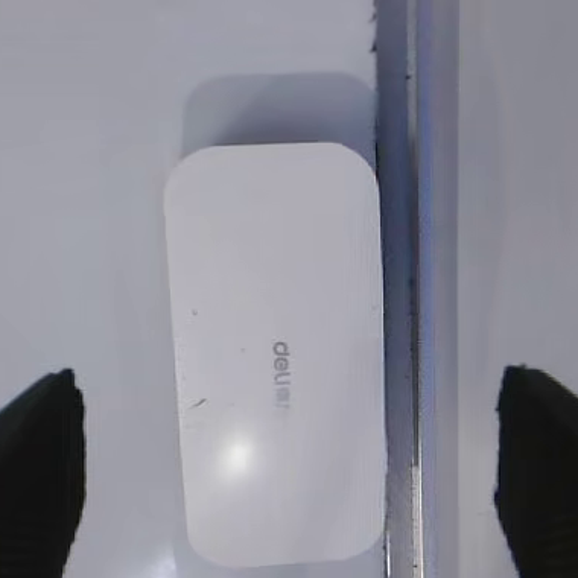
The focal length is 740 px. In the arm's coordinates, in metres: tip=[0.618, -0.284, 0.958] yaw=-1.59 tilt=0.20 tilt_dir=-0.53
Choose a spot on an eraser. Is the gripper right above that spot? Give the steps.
Eraser: at (276, 352)
Spot straight below the gripper: (246, 250)
Error right in the image: about 0.010 m
Error up in the image: about -0.034 m
Image right, in the arm's axes = (cos(yaw), sin(yaw)) = (cos(-1.59), sin(-1.59)) = (-0.019, -1.000)
Image up, in the arm's axes = (-sin(yaw), cos(yaw)) = (1.000, -0.019)
Move = error right * image right + error up * image up = 0.010 * (-0.019, -1.000) + (-0.034) * (1.000, -0.019) = (-0.034, -0.009) m
Target = tip + move = (0.618, -0.284) + (-0.034, -0.009) = (0.584, -0.293) m
Length of the move = sqrt((-0.034)^2 + (-0.009)^2) = 0.035 m
Lined up (within 0.02 m)? 0.035 >= 0.02, so no
